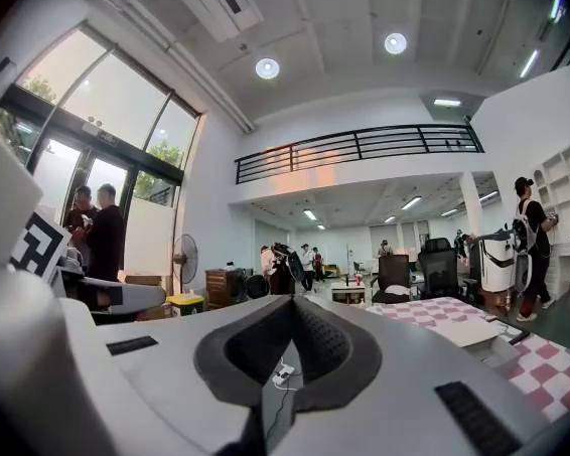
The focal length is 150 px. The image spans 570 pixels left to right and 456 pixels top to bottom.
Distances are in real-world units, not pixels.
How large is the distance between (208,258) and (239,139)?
359.8 centimetres

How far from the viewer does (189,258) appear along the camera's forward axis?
2.342 metres

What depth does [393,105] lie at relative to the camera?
2641 mm

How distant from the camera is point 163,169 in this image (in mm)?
2434

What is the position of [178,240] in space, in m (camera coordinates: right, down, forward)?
(-1.902, 0.228, 2.453)

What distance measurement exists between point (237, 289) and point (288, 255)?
46.44 inches

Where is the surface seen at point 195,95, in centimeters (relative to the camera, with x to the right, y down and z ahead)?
(-214.6, -308.3, 259.9)

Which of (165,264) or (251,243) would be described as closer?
(165,264)

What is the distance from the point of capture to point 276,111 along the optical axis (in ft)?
12.095

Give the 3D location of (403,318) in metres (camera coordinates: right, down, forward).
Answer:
(0.609, 0.483, 0.607)

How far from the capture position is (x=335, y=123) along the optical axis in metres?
3.168

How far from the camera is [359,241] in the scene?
669.3 cm

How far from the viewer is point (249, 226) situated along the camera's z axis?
4.605m

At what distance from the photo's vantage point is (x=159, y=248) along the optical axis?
7.794ft

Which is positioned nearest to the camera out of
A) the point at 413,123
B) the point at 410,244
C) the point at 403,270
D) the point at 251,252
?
the point at 403,270

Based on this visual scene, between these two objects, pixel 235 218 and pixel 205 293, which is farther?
pixel 235 218

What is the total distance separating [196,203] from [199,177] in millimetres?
587

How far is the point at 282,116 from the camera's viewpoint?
3824 millimetres

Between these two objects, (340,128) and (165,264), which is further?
(340,128)

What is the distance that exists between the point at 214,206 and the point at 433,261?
4.085 meters

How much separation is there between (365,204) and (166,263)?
5334 millimetres

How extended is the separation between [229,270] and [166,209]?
5.536 ft

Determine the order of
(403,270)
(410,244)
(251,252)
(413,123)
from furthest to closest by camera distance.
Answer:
(410,244), (251,252), (413,123), (403,270)
